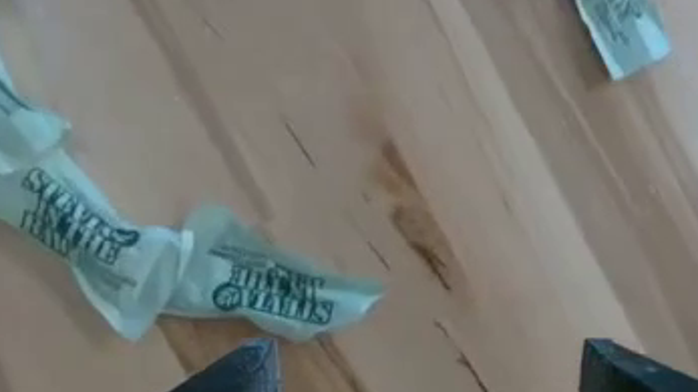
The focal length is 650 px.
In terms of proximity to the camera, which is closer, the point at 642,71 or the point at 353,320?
the point at 353,320

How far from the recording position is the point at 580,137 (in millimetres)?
221

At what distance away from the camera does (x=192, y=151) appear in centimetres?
19.1

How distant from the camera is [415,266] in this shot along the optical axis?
20.1cm

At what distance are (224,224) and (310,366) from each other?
49mm

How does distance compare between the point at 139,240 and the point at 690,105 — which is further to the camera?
the point at 690,105

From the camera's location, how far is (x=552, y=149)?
0.218m

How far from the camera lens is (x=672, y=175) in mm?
227

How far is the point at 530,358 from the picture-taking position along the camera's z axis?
0.205 m

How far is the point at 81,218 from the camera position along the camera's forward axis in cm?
17.6

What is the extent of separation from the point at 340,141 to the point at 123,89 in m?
0.064

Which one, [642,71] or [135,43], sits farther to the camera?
[642,71]

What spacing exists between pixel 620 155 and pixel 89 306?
176mm

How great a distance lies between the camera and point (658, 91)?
0.757 ft

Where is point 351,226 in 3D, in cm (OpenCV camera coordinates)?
(0.1, 0.9, 19.8)

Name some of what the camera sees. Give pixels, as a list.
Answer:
- chain (260, 284)

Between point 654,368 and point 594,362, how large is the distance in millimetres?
10

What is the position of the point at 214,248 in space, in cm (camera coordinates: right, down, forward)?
(-3.8, 1.5, 18.7)
